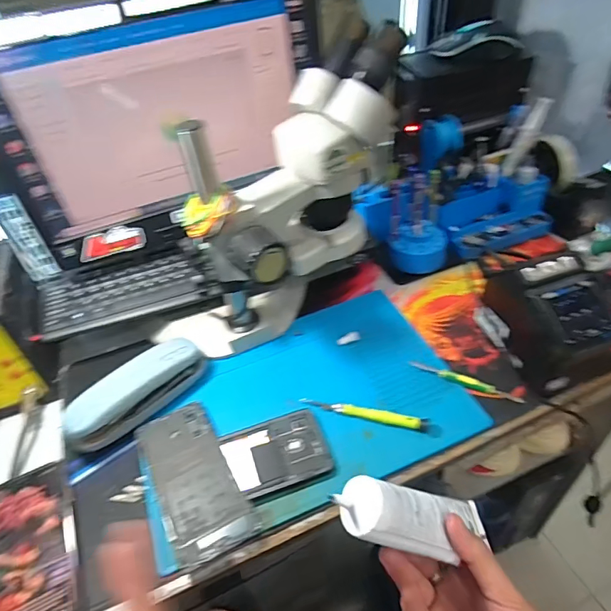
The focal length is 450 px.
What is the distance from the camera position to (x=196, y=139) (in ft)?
1.327

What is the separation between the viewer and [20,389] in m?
0.513

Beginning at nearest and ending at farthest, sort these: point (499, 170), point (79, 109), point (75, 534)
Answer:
point (75, 534) < point (79, 109) < point (499, 170)

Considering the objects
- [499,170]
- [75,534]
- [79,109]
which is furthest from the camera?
[499,170]

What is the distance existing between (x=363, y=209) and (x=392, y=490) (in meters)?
0.441

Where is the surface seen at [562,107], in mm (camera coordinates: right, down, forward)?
(396, -305, 699)

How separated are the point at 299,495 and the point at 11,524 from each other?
0.266 meters

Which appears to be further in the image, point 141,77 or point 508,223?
point 508,223

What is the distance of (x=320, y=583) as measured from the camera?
2.770ft

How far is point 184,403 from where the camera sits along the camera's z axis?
1.640 ft

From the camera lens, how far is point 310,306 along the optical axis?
0.603m

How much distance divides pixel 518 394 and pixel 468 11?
0.548 m

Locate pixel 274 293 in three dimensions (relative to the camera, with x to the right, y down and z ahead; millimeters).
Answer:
(-41, -17, 602)

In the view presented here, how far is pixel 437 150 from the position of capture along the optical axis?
0.611 m

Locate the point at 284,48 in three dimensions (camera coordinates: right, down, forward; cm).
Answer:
(-2.4, -28.8, 50.9)

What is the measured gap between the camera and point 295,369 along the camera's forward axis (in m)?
0.538

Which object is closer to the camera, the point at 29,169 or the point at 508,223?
the point at 29,169

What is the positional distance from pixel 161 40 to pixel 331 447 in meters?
0.446

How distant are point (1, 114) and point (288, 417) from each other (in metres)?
0.419

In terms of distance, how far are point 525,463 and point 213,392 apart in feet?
1.774

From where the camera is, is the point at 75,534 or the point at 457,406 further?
the point at 457,406

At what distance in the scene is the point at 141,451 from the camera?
464mm

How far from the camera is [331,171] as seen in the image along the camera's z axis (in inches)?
18.17
